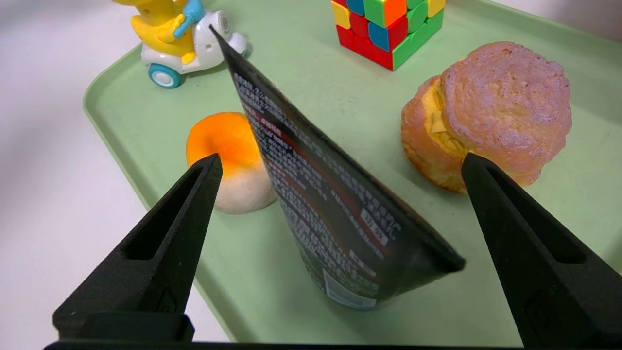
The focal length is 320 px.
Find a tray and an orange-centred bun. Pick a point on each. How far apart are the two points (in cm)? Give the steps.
Tray: at (266, 302), depth ≈ 17.2 cm
Orange-centred bun: at (221, 134), depth ≈ 18.3 cm
Difference in the image plane ≈ 9.7 cm
Depth difference = 18.3 - 17.2 = 1.1 cm
Total distance = sqrt(difference in the image plane^2 + depth difference^2) = sqrt(9.7^2 + 1.1^2) = 9.8 cm
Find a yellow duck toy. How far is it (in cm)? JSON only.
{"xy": [161, 18], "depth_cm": 22.8}
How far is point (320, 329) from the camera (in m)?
0.159
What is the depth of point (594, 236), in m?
0.149
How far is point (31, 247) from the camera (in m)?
0.234
